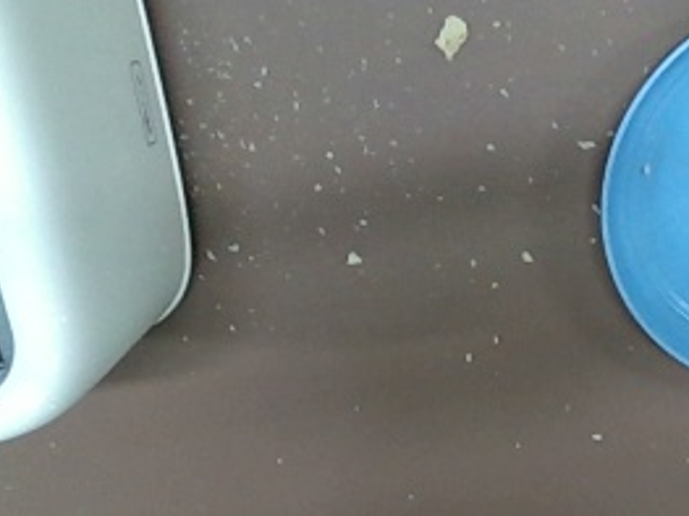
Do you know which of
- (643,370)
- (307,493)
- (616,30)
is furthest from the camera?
(307,493)

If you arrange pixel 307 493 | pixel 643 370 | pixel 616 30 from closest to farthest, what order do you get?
1. pixel 616 30
2. pixel 643 370
3. pixel 307 493

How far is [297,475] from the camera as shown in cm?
56.8

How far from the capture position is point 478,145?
50.3cm

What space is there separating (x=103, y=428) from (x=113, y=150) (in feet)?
0.656

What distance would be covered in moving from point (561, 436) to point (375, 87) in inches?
8.31

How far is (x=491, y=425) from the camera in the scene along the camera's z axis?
1.790 feet

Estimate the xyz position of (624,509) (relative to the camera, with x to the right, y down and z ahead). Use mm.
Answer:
(158, 142, 550)

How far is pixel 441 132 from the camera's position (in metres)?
0.504

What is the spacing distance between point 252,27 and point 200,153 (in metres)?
0.068

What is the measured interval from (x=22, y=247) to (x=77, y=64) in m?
0.080

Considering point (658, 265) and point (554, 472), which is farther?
point (554, 472)

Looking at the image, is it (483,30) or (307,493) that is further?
(307,493)

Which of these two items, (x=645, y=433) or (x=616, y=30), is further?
(x=645, y=433)

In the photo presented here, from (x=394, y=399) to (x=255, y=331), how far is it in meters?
0.082

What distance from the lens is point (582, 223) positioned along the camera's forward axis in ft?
1.666

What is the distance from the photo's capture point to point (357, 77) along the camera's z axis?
50.2 cm

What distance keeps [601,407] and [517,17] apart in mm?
209

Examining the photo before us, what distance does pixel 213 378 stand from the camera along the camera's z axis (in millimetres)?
557

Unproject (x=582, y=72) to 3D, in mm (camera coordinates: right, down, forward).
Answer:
(116, -90, 487)

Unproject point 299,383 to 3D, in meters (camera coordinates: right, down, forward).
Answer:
(-0.023, 0.068, 0.552)

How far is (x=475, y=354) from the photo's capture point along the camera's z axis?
0.535 m

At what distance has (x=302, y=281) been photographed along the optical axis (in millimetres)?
535
